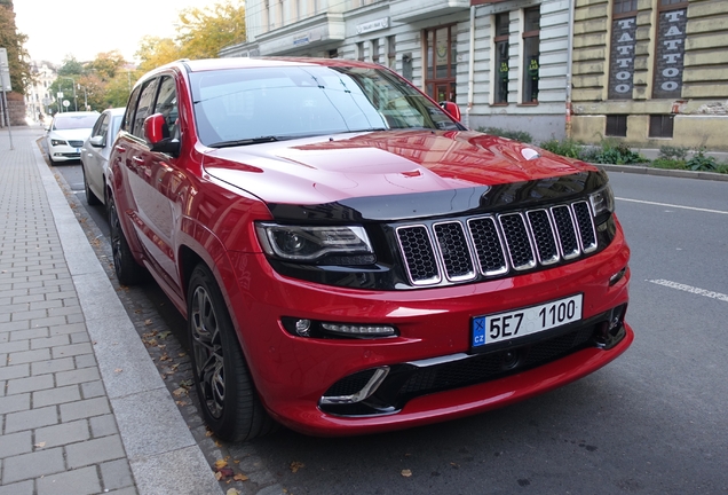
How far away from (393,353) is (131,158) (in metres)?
3.34

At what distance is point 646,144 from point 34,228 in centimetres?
1615

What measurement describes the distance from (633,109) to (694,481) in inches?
742

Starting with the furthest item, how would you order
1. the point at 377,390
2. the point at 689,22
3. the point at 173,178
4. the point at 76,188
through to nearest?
the point at 689,22 > the point at 76,188 > the point at 173,178 > the point at 377,390

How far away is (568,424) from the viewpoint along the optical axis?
10.8 feet

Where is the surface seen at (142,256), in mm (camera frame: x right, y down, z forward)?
(-1662, 64, 5250)

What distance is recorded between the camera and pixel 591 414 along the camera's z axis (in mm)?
3402

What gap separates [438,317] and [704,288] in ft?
12.7

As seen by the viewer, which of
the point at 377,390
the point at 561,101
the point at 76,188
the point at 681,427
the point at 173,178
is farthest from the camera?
the point at 561,101

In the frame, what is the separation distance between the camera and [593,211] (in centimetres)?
320

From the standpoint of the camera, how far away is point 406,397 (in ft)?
8.98

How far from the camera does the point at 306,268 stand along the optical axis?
8.61 ft

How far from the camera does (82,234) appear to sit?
27.6ft

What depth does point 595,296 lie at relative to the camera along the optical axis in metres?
3.03

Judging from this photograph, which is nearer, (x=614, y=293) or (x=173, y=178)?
(x=614, y=293)

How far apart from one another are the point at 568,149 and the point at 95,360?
15617 mm

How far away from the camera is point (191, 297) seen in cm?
345

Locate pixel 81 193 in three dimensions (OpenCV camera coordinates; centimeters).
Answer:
(-535, -103, 1328)

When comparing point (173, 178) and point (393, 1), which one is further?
point (393, 1)

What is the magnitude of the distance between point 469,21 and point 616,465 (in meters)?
25.4

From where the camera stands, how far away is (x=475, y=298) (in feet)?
8.73

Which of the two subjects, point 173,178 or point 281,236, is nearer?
point 281,236

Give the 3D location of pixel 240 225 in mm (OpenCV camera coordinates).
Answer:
(-493, -89, 2805)
